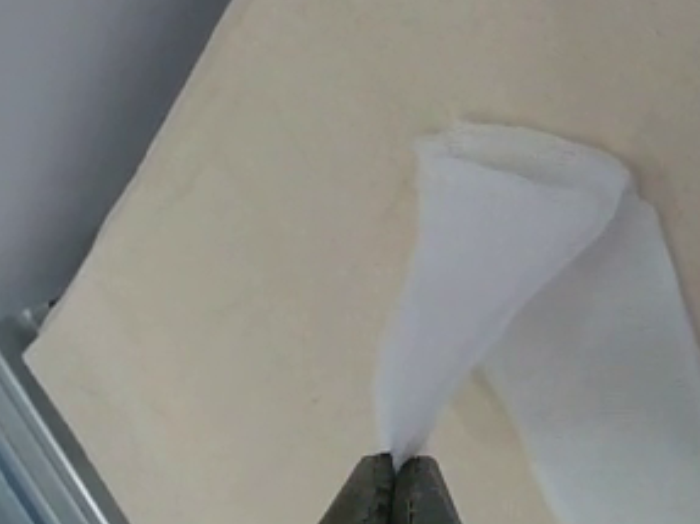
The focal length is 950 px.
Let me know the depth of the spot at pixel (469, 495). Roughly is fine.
21 cm
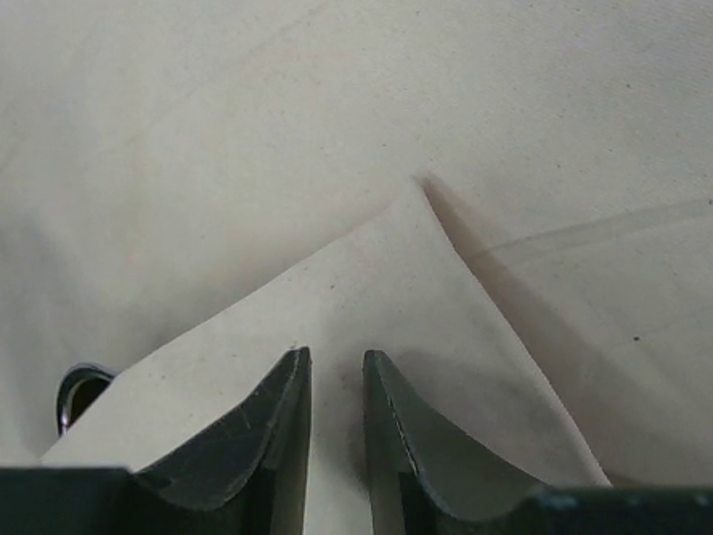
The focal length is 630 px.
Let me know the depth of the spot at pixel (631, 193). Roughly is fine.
14 cm
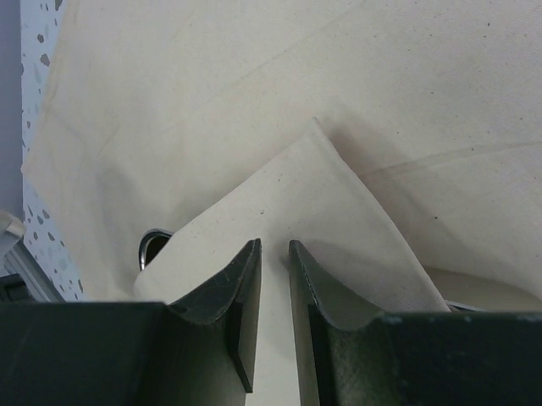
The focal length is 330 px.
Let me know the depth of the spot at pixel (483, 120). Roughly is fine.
13 cm
